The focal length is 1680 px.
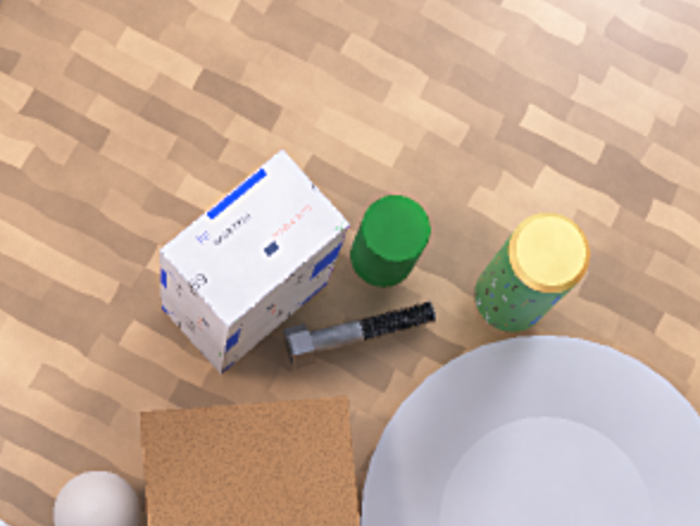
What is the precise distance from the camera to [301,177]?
1032 millimetres

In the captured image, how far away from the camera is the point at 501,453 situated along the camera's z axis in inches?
45.88

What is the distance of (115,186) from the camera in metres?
1.187

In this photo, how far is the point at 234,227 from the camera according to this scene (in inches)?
40.17

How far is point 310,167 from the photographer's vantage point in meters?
1.205

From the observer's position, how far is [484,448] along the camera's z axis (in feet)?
3.822

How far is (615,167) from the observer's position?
48.38 inches

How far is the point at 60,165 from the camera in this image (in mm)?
1187

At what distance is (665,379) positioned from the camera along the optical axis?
117.6 centimetres
